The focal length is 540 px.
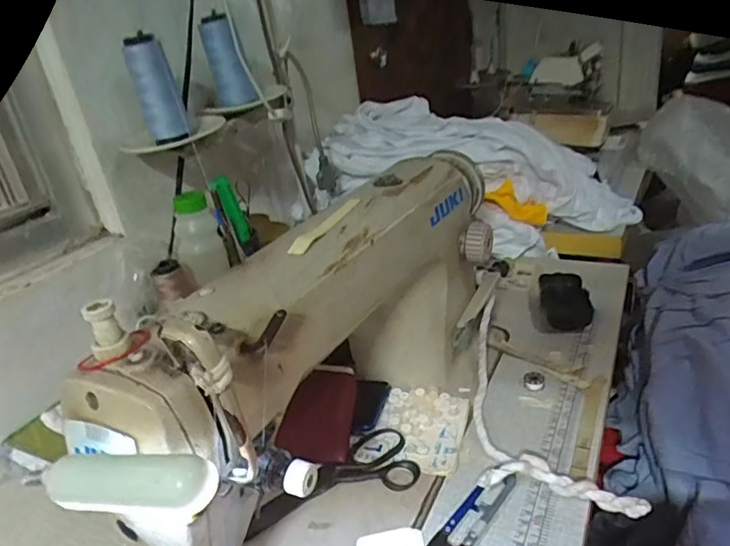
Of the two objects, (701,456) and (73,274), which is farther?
(73,274)

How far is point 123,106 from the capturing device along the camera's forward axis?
25.37 inches

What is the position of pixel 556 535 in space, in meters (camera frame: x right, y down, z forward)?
(0.141, 0.194, 0.396)

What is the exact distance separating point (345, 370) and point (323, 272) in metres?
0.193

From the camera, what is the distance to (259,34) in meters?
0.734

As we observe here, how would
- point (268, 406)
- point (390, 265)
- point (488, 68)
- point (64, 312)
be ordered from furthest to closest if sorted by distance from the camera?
point (488, 68) → point (64, 312) → point (390, 265) → point (268, 406)

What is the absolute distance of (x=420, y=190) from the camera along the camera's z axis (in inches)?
20.11

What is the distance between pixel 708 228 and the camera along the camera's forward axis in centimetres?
88.5

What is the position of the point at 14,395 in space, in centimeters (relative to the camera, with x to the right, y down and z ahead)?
(-35.2, 12.3, 54.2)

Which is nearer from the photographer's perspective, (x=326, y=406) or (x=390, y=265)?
(x=390, y=265)

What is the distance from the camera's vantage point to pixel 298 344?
1.104ft

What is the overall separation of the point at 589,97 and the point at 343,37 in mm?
794

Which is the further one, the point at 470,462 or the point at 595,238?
the point at 595,238

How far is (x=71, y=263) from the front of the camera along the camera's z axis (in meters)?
0.601

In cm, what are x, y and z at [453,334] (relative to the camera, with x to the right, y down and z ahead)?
(9.6, 6.6, 58.2)

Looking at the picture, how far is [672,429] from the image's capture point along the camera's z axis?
0.545 m

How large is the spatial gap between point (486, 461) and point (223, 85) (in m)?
0.557

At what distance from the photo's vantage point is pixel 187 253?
27.09 inches

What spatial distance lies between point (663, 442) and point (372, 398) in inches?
11.87

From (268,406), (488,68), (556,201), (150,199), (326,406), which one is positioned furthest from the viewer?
(488,68)

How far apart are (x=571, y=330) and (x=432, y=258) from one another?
9.12 inches

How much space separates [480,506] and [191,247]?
456 millimetres

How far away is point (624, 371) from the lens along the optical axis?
675 millimetres
